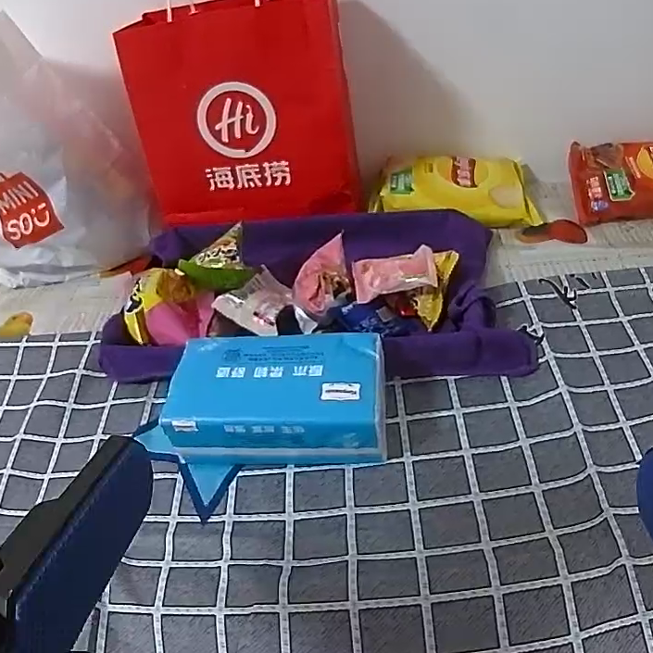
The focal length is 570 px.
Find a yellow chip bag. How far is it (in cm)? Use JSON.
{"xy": [484, 189], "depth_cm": 63.6}
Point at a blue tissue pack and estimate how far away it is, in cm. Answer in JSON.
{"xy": [304, 398], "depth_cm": 37.4}
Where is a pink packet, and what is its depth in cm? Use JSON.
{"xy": [376, 277], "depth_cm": 48.3}
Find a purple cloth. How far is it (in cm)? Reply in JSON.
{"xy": [464, 344], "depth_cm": 44.3}
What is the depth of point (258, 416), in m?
0.367
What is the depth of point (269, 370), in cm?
39.4
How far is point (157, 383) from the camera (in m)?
0.468
